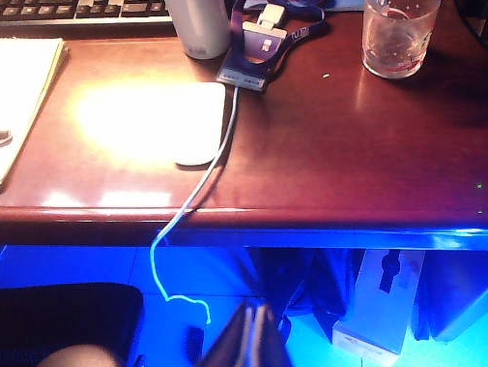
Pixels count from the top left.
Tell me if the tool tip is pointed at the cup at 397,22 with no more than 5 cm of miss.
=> no
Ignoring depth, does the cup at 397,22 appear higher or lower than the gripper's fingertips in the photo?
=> higher
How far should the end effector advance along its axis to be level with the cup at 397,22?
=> 37.8 cm
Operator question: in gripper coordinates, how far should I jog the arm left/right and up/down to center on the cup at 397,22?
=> right by 10.7 cm, down by 3.5 cm
